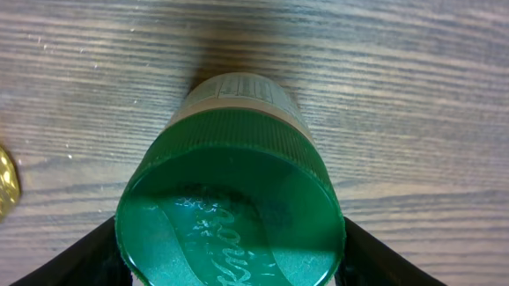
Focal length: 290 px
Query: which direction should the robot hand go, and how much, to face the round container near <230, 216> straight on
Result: Left 0.2 cm and up 1.7 cm.
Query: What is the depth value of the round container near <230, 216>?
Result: 7.6 cm.
